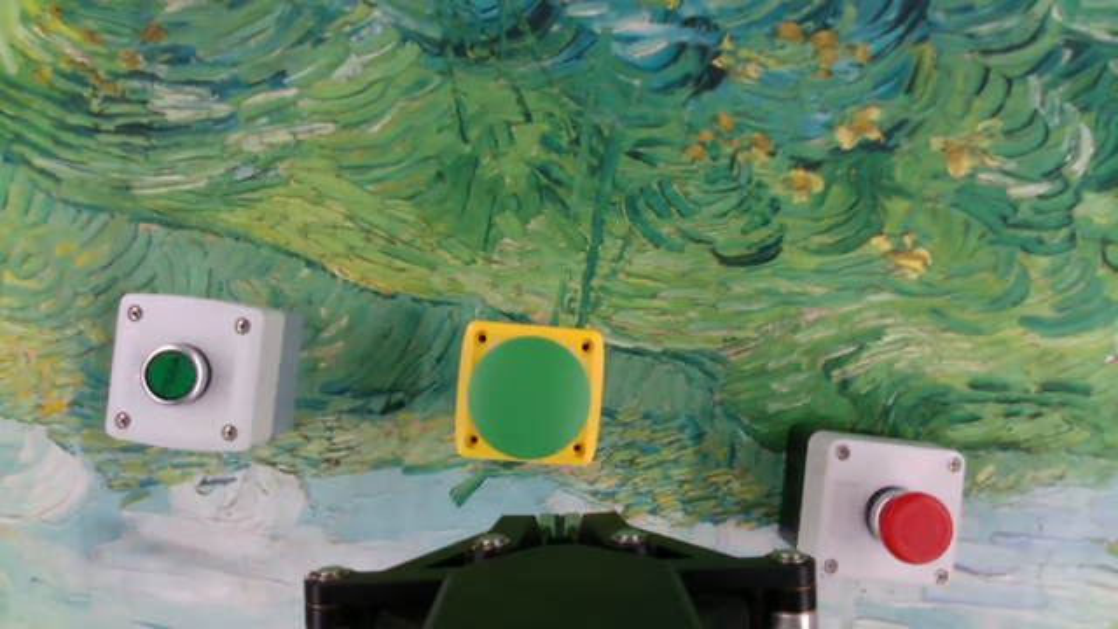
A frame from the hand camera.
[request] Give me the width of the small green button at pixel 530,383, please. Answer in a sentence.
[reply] The width of the small green button at pixel 530,383 is 5.9 cm.
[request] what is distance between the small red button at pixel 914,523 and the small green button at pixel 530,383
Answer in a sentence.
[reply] The distance from the small red button at pixel 914,523 to the small green button at pixel 530,383 is 19.6 cm.
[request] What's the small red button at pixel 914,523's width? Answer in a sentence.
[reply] The width across the small red button at pixel 914,523 works out to 3.4 cm.
